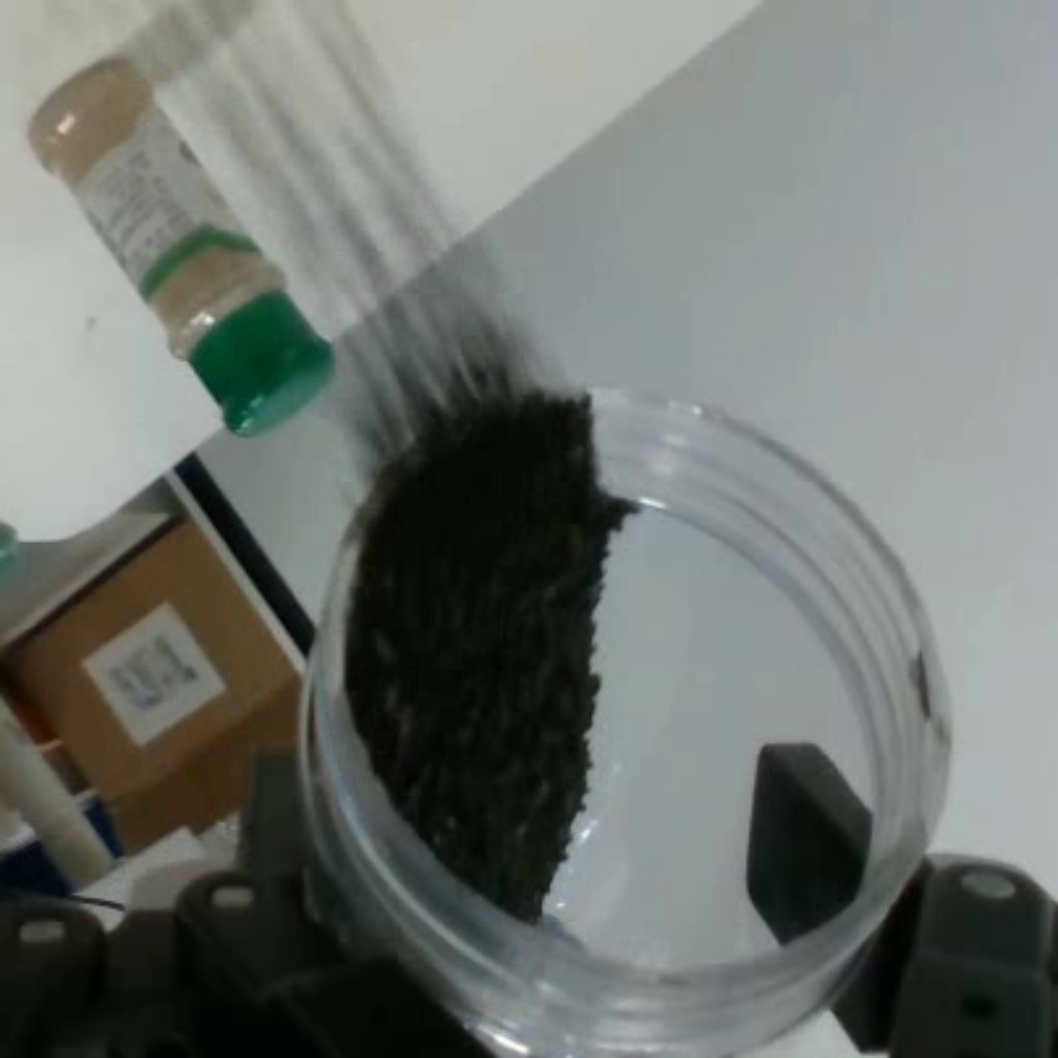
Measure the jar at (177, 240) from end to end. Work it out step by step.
True size: about 10.4 cm
Edges: (70, 82), (294, 411)
Size in the image = sqrt((294 - 70)^2 + (411 - 82)^2) = 398 px
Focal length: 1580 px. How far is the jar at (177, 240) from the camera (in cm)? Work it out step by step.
Depth = focal length * true size / size in the image = 1580 * 10.4 / 398 = 41.3 cm
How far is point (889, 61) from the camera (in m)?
0.894
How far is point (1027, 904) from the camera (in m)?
0.146
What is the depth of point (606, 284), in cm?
96.4
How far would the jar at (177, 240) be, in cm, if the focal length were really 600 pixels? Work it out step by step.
Depth = focal length * true size / size in the image = 600 * 10.4 / 398 = 15.7 cm
